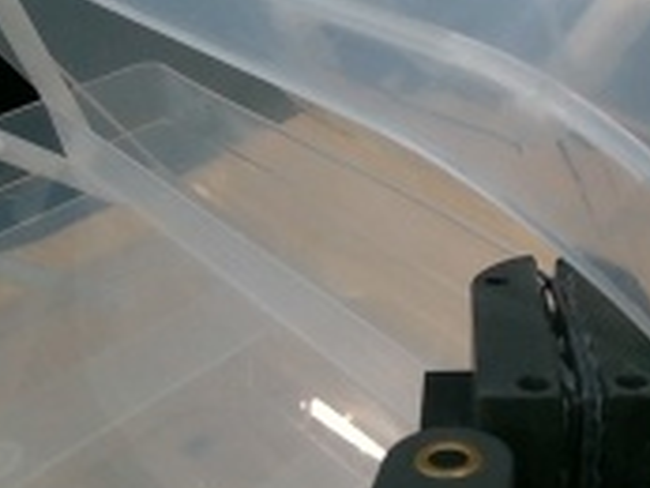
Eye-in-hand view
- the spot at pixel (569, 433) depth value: 7.8 cm
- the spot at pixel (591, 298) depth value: 9.7 cm
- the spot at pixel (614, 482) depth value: 7.5 cm
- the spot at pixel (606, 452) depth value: 7.5 cm
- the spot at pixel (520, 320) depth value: 9.2 cm
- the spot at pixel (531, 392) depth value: 7.7 cm
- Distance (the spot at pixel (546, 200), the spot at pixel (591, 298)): 1.6 cm
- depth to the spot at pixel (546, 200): 9.0 cm
